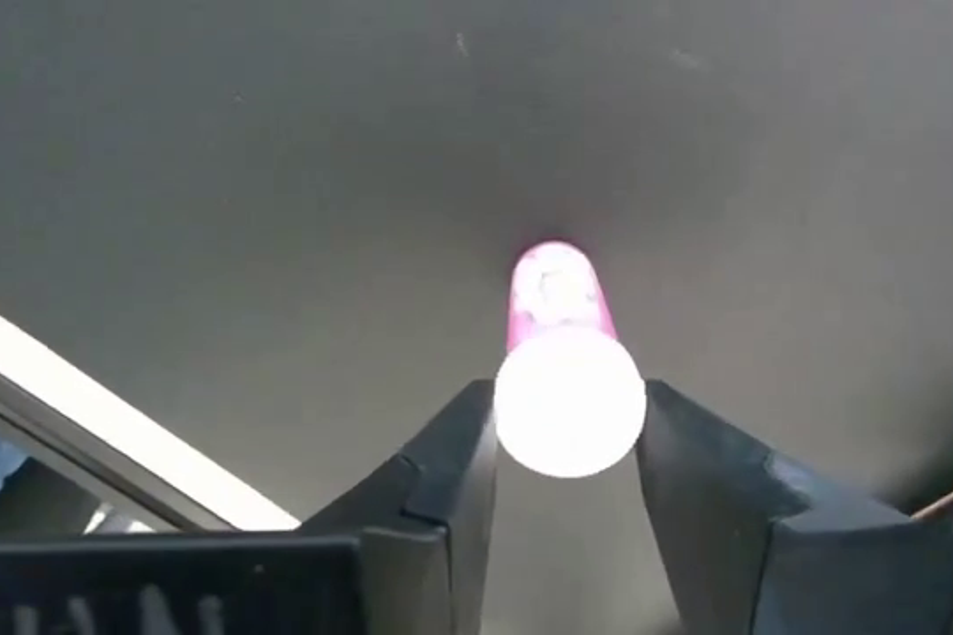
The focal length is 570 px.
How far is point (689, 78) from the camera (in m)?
0.125
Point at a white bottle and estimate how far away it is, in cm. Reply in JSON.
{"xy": [569, 399], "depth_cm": 9.0}
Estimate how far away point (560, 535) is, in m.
0.181
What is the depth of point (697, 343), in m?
0.153
